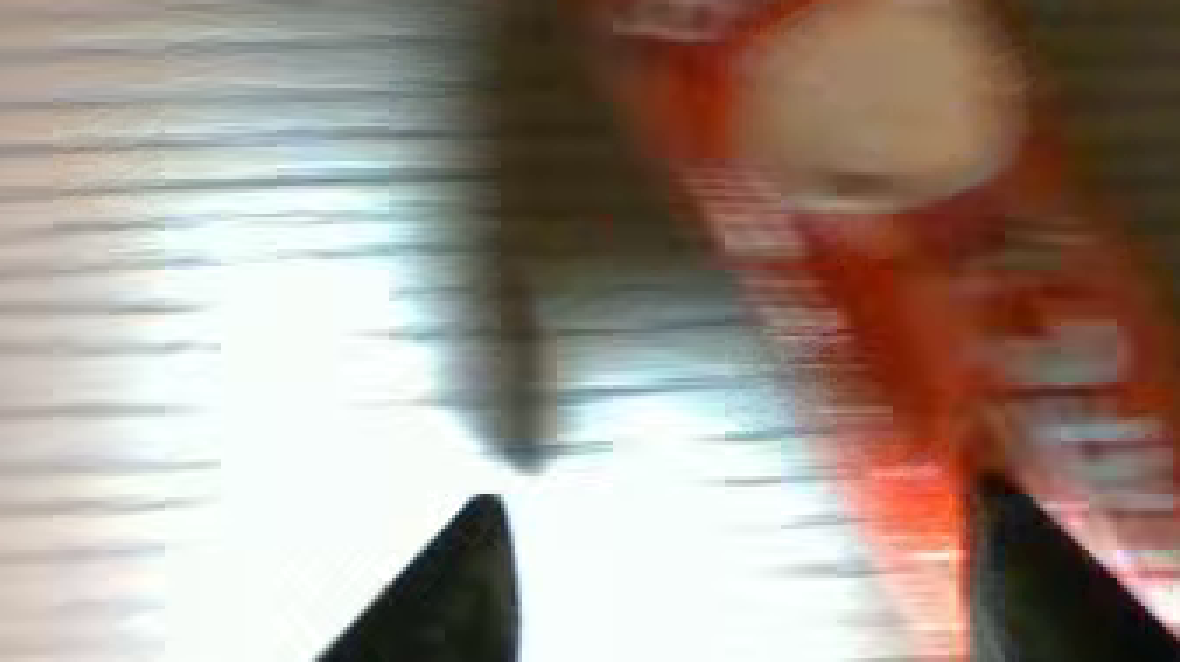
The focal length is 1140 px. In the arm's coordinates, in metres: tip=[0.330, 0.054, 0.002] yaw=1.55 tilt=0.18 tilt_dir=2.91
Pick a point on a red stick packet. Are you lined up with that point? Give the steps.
Red stick packet: pixel (796, 64)
Going straight down, the gripper lands at: (707, 492)
Offset right in the image: about 0.006 m
Offset up in the image: about 0.044 m
Image right, in the arm's axes = (cos(yaw), sin(yaw)) = (cos(1.55), sin(1.55)) = (0.021, 1.000)
Image up, in the arm's axes = (-sin(yaw), cos(yaw)) = (-1.000, 0.021)
Move = offset right * image right + offset up * image up = 0.006 * (0.021, 1.000) + 0.044 * (-1.000, 0.021) = (-0.044, 0.007) m
Target = tip + move = (0.330, 0.054) + (-0.044, 0.007) = (0.286, 0.061) m
Distance to move = sqrt((-0.044)^2 + 0.007^2) = 0.045 m
Lined up (within 0.02 m)? 0.045 >= 0.02, so no
